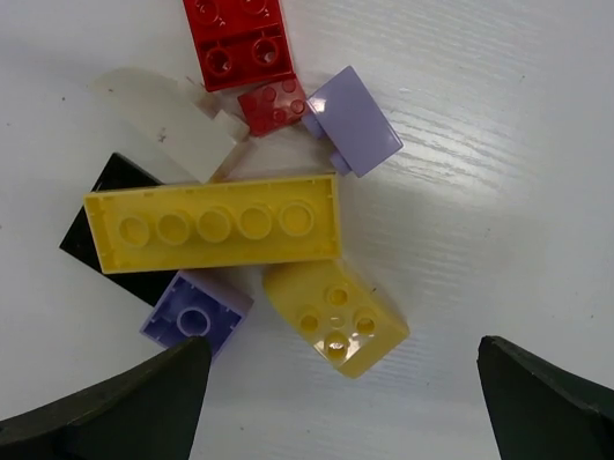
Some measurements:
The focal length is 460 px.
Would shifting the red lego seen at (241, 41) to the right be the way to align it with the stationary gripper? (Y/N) Y
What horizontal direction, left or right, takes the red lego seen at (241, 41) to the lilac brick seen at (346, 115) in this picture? right
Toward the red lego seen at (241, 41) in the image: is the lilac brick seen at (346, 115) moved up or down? up
